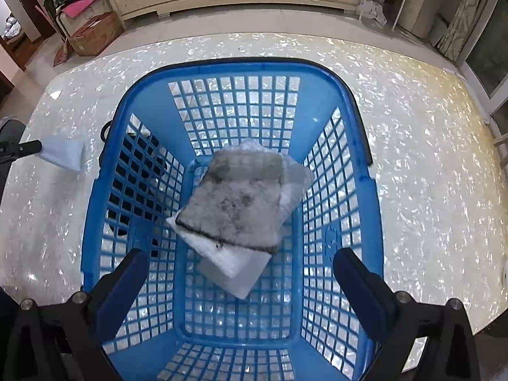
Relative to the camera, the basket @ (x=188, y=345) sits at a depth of 7.5 inches.
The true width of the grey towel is 3.0 inches.
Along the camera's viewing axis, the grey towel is 7.4 inches out.
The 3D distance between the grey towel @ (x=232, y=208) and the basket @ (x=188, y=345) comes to 6.4 inches.
